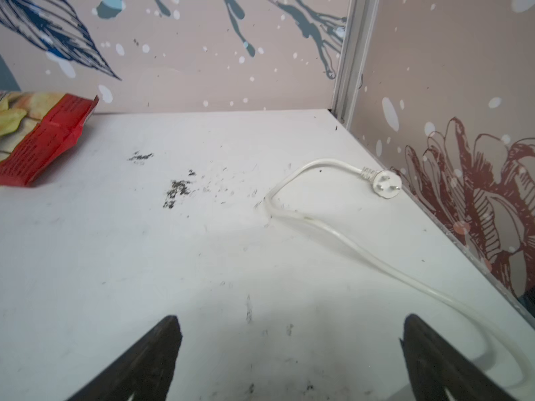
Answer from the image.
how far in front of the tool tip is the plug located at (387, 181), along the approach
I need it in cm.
19.2
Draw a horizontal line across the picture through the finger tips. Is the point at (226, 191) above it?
yes
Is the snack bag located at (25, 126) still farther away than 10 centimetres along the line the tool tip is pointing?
yes
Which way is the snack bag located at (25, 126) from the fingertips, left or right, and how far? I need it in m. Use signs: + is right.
-0.325
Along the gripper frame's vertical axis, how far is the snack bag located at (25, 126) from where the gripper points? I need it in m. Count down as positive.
-0.036
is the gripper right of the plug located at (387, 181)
no
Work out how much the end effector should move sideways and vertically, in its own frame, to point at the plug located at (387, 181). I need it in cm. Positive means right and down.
12.0, 2.1
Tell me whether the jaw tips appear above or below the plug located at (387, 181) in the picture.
below
